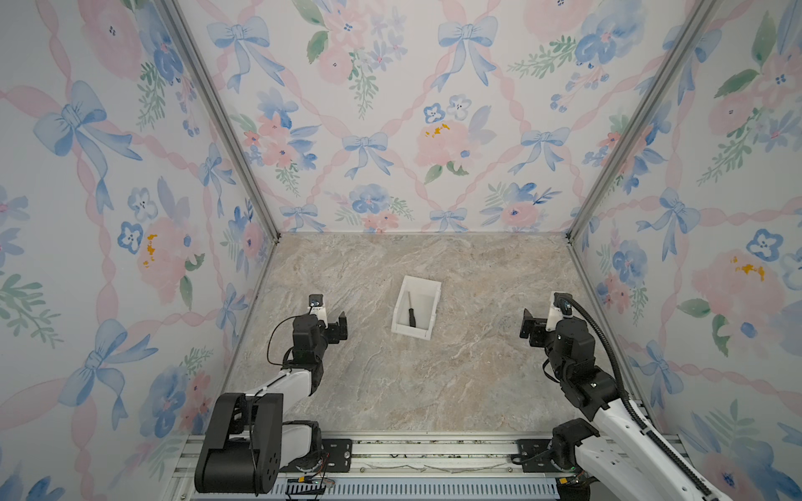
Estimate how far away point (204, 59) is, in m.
0.793
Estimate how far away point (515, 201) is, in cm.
114.0
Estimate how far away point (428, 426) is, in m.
0.799
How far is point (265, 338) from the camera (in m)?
0.953
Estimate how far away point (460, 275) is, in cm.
110.3
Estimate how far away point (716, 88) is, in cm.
68.6
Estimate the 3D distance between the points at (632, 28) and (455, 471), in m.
1.133
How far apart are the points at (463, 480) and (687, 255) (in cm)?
76.1
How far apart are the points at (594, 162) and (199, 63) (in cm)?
116.3
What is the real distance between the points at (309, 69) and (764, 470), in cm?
131.9
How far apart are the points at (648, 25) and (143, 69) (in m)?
1.127
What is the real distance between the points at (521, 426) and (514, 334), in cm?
26.1
